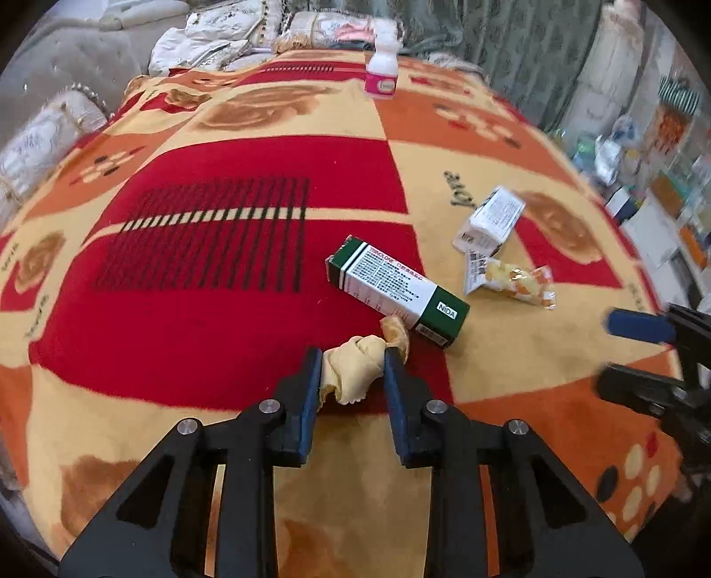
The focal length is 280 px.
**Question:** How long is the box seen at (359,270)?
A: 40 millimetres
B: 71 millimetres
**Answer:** B

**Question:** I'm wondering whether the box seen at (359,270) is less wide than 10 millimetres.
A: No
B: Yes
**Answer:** A

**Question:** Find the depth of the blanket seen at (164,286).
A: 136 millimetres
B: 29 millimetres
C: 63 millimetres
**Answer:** A

